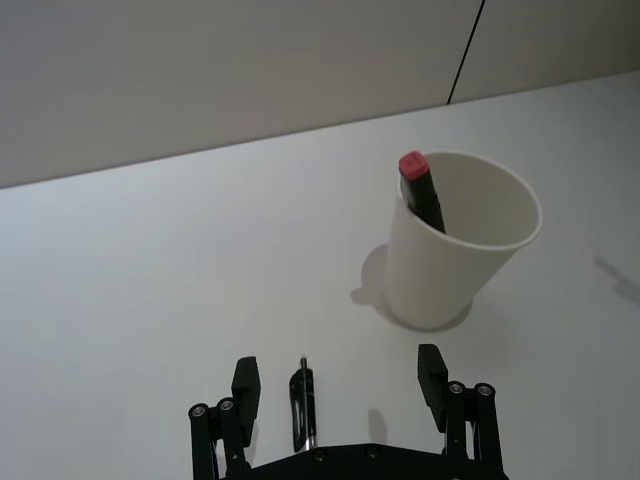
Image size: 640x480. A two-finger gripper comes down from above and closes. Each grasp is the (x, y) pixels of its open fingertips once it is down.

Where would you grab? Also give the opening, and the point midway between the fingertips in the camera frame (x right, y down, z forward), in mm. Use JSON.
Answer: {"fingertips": [[385, 185], [538, 261]], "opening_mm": 90, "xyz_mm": [74, -7, 214]}

